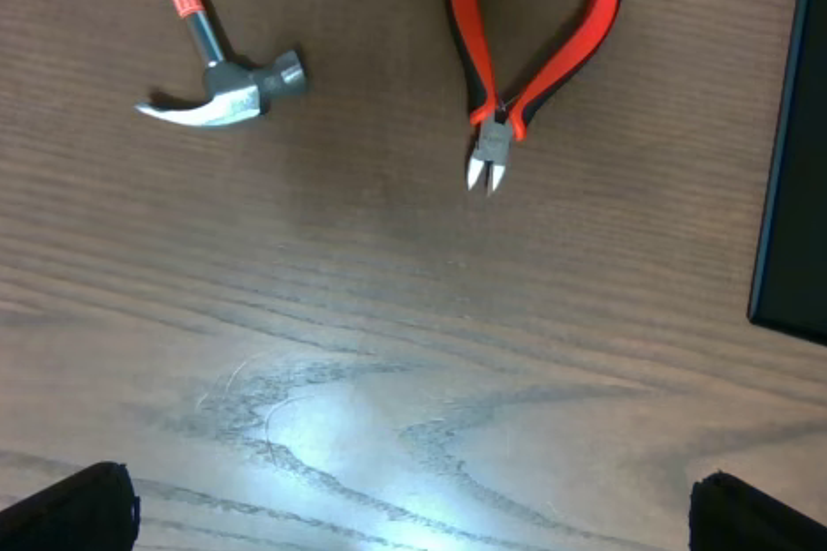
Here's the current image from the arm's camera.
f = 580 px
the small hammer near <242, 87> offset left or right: 0.068 m left
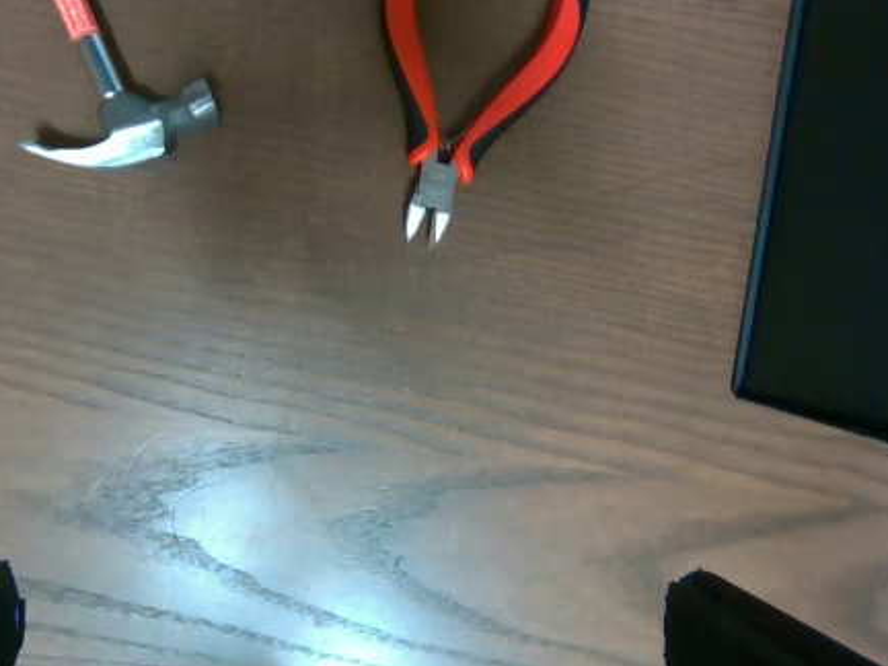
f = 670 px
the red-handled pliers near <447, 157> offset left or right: 0.035 m right
